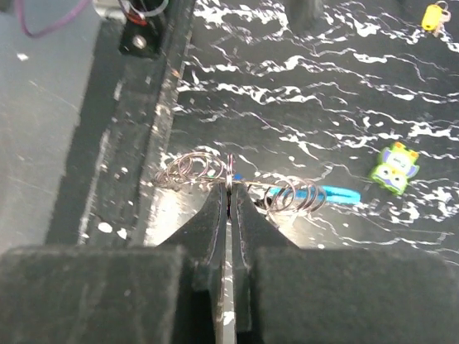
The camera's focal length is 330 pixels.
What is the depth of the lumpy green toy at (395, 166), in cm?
50.2
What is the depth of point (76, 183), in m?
0.499
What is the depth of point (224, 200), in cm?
12.0
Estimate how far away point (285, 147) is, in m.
0.504
